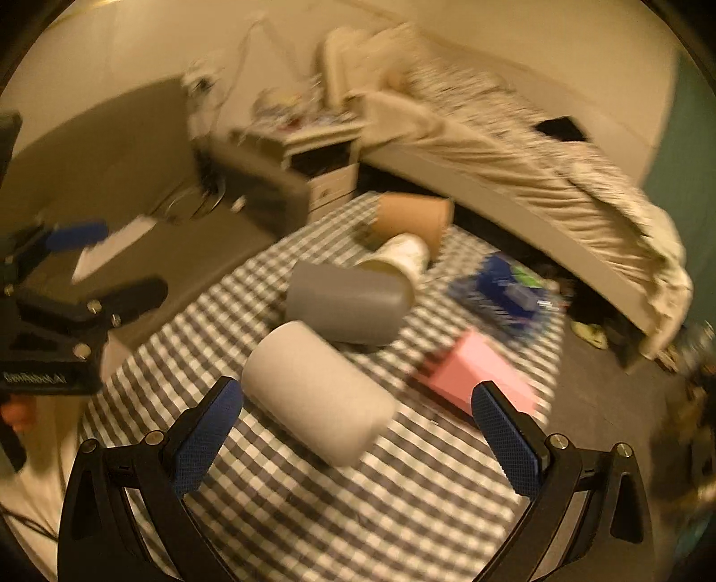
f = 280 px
closer: the spot at pixel (262,151) or the spot at pixel (508,488): the spot at pixel (508,488)
range the spot at pixel (288,413) to the spot at pixel (427,183): 120.1 centimeters
foreground pick, the spot at pixel (138,343) vs the spot at pixel (250,463): the spot at pixel (250,463)
closer to viewer the spot at pixel (427,183) vs the spot at pixel (288,413): the spot at pixel (288,413)
the spot at pixel (299,164) distance from lens: 108.9 centimeters
Distance (the spot at pixel (138,343), the spot at pixel (299,164)): 96.6 centimeters
